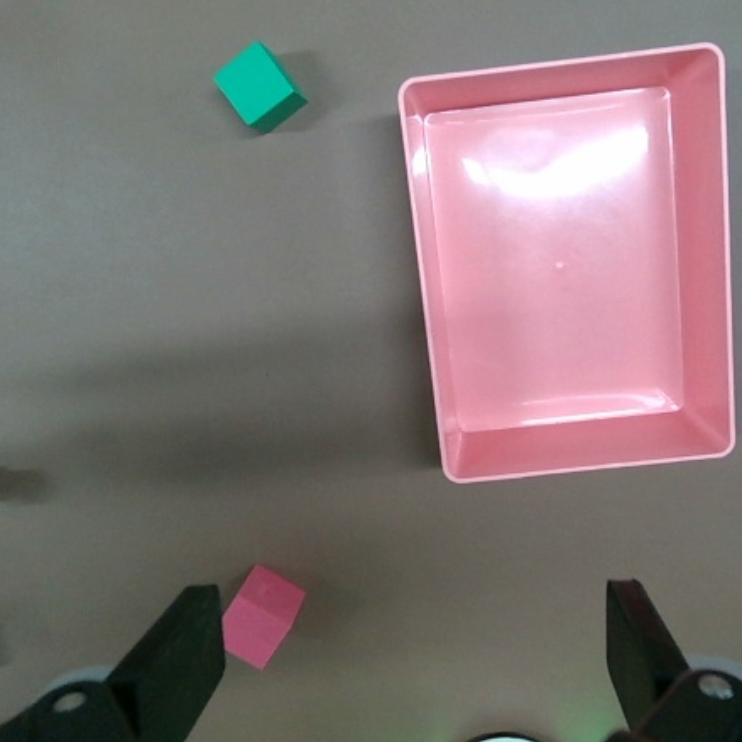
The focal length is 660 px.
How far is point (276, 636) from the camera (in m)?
0.625
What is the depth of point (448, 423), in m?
0.589
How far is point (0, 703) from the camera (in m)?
0.719
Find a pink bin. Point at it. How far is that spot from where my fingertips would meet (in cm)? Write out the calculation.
Where the fingertips would meet: pixel (415, 592), depth ≈ 16.4 cm
Pink bin: pixel (568, 181), depth ≈ 58.7 cm
Forward = object depth - fingertip depth = 58.7 - 16.4 = 42.3 cm
Right of the fingertips ≈ 11.0 cm
Down from the fingertips ≈ -21.5 cm
Straight-line distance = √(forward² + right² + down²) = √(42.3² + 11.0² + (-21.5)²) = 48.7 cm
